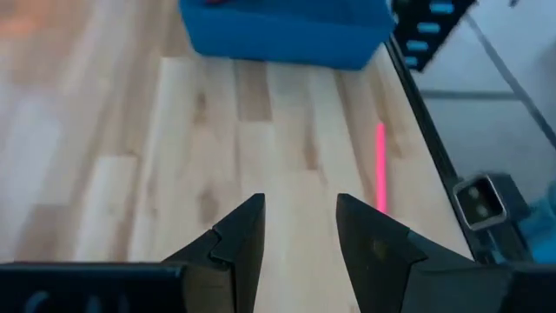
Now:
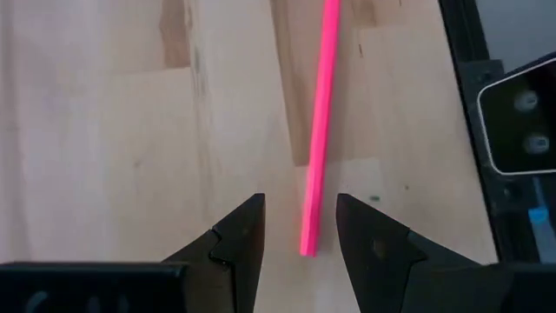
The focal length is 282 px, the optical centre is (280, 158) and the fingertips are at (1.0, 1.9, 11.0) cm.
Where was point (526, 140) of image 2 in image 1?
[478, 207]
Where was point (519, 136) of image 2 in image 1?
[474, 207]
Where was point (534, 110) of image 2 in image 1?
[478, 195]
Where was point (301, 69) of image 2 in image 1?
[369, 177]
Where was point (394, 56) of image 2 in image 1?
[412, 173]
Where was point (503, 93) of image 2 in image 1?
[464, 189]
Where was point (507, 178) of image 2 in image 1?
[474, 228]
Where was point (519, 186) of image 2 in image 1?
[484, 238]
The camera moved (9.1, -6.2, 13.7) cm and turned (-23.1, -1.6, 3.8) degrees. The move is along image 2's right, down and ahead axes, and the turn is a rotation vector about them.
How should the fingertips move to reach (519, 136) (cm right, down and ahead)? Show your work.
Same point in image 1: (474, 207)
Lens distortion: small
Without the rotation = (474, 207) rotated by (23.1, 1.6, -3.8) degrees = (489, 77)
Parallax in y = 77 - 136 = -59 px
Pixels from centre = 77 - 158 = -81 px
Depth = (focal length × move down - pixels from centre × move ahead) / parallax = (282 × (-6.2) - (-81) × 13.7) / (-59) = (-1748.4 - (-1109.7)) / (-59) = -638.7 / (-59) = 10.8 cm
Right of the camera ≈ 9.3 cm
Down from the camera ≈ -0.9 cm
Offset = (right, down, depth) - fingertips = (9.3, -0.9, 10.8) - (1.0, 1.9, 11.0) = (8.3, -2.8, -0.2) cm
Between the fingers? no
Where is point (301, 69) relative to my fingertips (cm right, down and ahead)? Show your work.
Same point in image 1: (369, 177)
Lens distortion: small
Without the rotation = (369, 177) rotated by (23.1, 1.6, -3.8) degrees = (381, 52)
Parallax in x = 381 - 301 = 80 px
Pixels from centre = 381 - 280 = 101 px
Depth = (focal length × move right - pixels from centre × move ahead) / parallax = (282 × 9.1 - 101 × 13.7) / 80 = (2566.2 - 1383.7) / 80 = 1182.5 / 80 = 14.8 cm
Right of the camera = (x - centre x) × depth / focal length = (301 - 280) × 14.8 / 282 = 1.1 cm
Down from the camera = (y - centre y) × depth / focal length = (69 - 158) × 14.8 / 282 = -4.7 cm
Offset = (right, down, depth) - fingertips = (1.1, -4.7, 14.8) - (1.0, 1.9, 11.0) = (0.1, -6.6, 3.8) cm
Between the fingers? no
